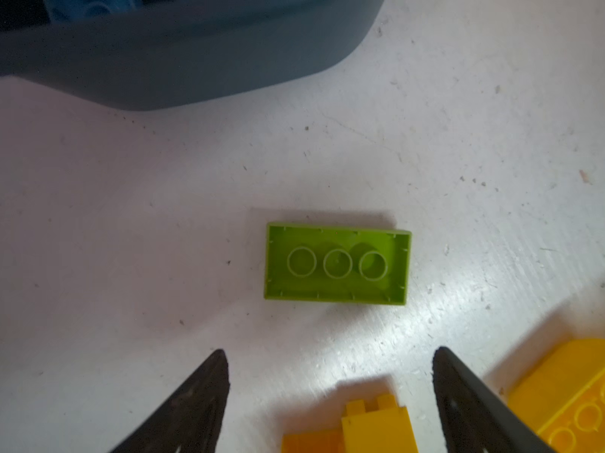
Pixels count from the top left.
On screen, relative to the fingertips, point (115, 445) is lower.
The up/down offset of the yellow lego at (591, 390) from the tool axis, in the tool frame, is 3.0cm down.
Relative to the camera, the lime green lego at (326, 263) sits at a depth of 11.4cm.
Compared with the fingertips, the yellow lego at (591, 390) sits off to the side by 12.3cm to the right.
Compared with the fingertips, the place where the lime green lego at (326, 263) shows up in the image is higher.
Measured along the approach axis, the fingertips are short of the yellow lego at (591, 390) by 0.9cm.
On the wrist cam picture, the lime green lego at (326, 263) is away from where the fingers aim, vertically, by 2.1cm up.
